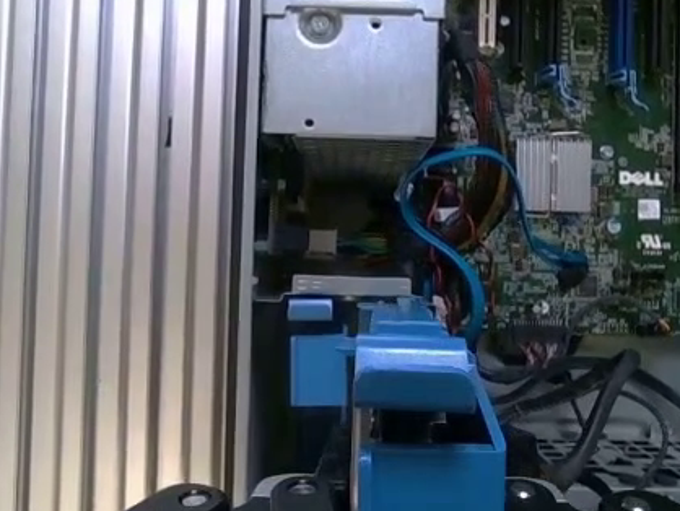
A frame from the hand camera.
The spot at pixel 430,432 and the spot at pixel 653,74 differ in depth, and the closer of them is the spot at pixel 430,432.
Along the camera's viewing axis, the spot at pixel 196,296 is 38 cm out.
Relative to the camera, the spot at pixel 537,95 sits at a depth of 38 cm.
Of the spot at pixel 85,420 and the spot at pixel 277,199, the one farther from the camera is the spot at pixel 85,420.
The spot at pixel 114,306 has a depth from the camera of 38 cm.
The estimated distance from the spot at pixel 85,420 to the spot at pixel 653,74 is 39 cm.
